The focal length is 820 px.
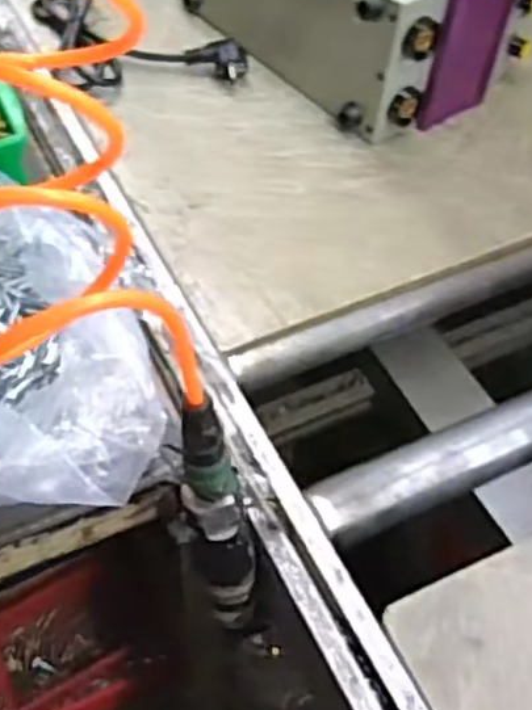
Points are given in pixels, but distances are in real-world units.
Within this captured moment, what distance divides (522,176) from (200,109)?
12.86 inches

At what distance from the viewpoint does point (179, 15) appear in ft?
3.153

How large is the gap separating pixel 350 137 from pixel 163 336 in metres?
0.318

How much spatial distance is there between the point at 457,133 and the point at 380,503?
424 millimetres

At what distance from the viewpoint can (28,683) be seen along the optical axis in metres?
0.838

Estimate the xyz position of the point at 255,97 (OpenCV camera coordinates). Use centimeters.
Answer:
(-1.3, -27.9, 86.8)

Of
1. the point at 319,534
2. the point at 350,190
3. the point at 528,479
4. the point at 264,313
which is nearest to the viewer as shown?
the point at 319,534

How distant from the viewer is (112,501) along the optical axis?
0.526 m

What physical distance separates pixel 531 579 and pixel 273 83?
1.864 ft

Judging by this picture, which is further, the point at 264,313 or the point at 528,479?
the point at 528,479

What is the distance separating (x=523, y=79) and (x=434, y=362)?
1.075 feet

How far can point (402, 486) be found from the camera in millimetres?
610

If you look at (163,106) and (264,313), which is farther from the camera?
(163,106)

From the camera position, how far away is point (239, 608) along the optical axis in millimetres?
617

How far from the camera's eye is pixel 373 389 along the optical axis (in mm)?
1021

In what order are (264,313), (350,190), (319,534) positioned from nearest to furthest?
(319,534) < (264,313) < (350,190)

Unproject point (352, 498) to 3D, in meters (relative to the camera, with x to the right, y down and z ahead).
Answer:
(0.059, 0.100, 0.607)

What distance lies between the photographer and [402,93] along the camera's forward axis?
2.600ft

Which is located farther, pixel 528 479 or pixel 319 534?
pixel 528 479

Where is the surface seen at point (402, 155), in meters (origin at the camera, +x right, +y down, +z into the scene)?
(0.132, -0.200, 0.820)

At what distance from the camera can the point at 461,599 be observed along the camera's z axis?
1.801 feet

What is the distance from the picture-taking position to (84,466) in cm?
54.4

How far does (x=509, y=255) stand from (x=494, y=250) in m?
0.017
